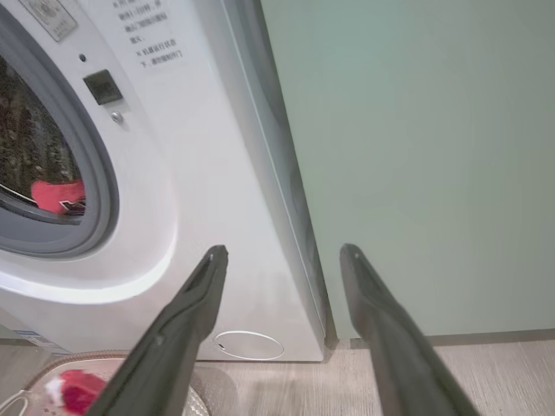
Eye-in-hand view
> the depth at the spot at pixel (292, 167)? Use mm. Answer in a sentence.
Along the camera's viewing axis, the spot at pixel (292, 167) is 264 mm out.
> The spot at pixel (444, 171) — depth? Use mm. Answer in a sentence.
The spot at pixel (444, 171) appears at a camera distance of 240 mm.
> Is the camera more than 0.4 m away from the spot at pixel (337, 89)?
No
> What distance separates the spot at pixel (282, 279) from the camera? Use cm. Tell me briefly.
The spot at pixel (282, 279) sits 33.0 cm from the camera.
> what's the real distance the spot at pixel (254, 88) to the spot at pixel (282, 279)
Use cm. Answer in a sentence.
The spot at pixel (254, 88) and the spot at pixel (282, 279) sit about 20.7 cm from each other.
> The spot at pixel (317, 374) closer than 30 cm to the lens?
No
